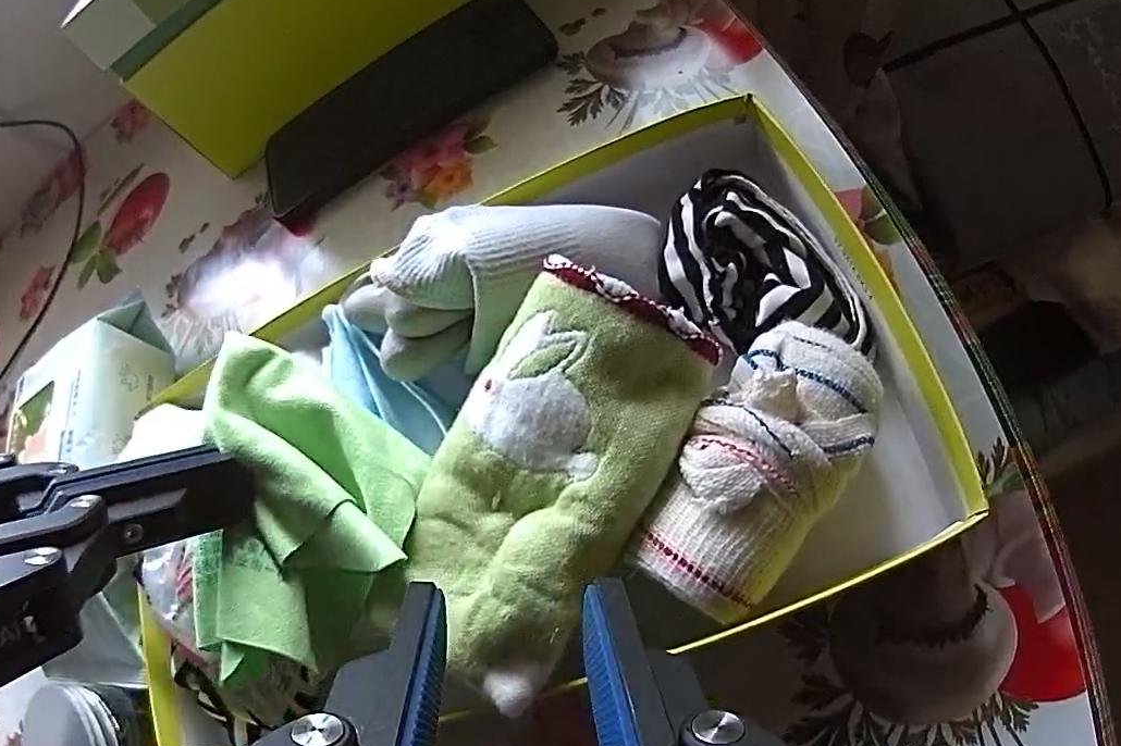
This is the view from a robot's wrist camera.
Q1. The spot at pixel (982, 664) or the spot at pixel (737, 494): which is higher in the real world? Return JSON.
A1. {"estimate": "spot at pixel (737, 494)"}

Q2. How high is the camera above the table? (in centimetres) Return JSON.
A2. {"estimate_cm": 20.1}

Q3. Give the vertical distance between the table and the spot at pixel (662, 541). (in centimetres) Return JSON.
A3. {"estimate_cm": 4.3}

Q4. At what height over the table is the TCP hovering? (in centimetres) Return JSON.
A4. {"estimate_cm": 7.8}

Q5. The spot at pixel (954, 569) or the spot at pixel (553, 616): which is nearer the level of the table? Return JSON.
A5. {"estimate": "spot at pixel (954, 569)"}

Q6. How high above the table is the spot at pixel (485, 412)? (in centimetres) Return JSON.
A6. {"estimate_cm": 5.5}

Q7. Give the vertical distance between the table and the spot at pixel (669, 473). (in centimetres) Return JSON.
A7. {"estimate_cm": 3.9}

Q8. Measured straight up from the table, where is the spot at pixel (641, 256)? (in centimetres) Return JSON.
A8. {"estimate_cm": 3.0}

